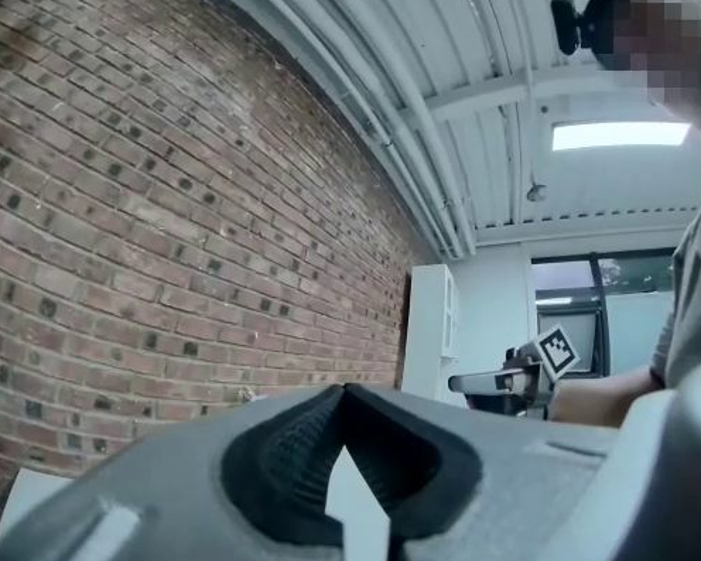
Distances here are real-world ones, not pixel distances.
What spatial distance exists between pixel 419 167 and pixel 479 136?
26.73 inches

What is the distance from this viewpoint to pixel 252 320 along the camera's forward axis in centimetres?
62.9

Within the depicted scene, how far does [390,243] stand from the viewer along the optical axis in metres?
1.48

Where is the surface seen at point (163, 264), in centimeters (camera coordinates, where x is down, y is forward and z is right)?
(-4.1, 42.8, -46.5)

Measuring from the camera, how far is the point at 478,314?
228.1 cm

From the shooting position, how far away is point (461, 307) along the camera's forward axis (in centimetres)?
240.9

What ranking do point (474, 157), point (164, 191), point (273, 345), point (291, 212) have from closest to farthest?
1. point (164, 191)
2. point (273, 345)
3. point (291, 212)
4. point (474, 157)

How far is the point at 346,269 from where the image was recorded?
104.7cm

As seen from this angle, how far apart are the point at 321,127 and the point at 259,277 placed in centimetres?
83.2

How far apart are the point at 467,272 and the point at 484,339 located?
870 mm

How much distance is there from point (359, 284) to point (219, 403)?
82.5 cm

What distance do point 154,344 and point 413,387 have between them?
1408 millimetres

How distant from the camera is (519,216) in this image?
2.15 meters

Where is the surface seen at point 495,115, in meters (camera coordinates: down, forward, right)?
(-1.252, 1.200, 1.092)

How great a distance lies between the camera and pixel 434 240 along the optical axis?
2.59 m

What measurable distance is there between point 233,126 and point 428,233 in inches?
87.87

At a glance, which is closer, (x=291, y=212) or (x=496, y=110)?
(x=291, y=212)

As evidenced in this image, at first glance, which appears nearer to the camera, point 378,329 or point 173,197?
point 173,197

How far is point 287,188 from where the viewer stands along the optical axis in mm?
768

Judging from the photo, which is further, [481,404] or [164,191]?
[164,191]

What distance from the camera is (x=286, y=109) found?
0.76 m

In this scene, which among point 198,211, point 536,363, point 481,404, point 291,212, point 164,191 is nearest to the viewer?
point 536,363

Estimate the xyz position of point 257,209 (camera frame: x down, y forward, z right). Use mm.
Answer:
(-238, 662, -308)
